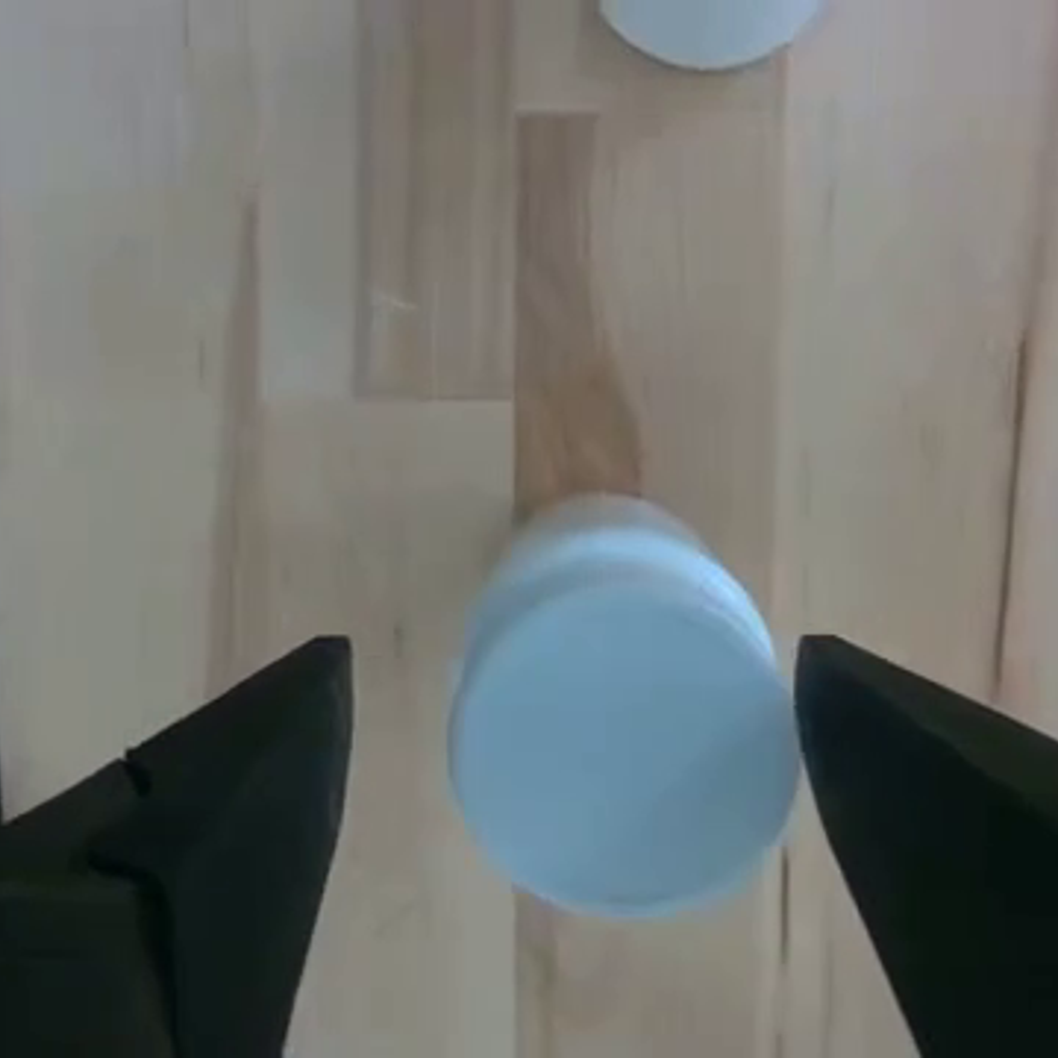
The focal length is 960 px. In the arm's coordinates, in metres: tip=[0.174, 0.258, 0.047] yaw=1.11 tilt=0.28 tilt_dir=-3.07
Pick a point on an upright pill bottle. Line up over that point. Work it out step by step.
Upright pill bottle: pixel (621, 706)
Going straight down, the gripper lands at: (595, 688)
Gap right in the picture ≈ 0.003 m
Gap up in the picture ≈ 0.001 m
Picture right, in the arm's axes = (cos(yaw), sin(yaw)) = (cos(1.11), sin(1.11)) = (0.445, 0.896)
Picture up, in the arm's axes = (-sin(yaw), cos(yaw)) = (-0.896, 0.445)
Move = gap right * picture right + gap up * picture up = 0.003 * (0.445, 0.896) + 0.001 * (-0.896, 0.445) = (0.000, 0.003) m
Target = tip + move = (0.174, 0.258) + (0.000, 0.003) = (0.174, 0.261) m
Distance to move = sqrt(0.000^2 + 0.003^2) = 0.003 m
Already lined up (within 0.02 m)? 0.003 < 0.02, so yes
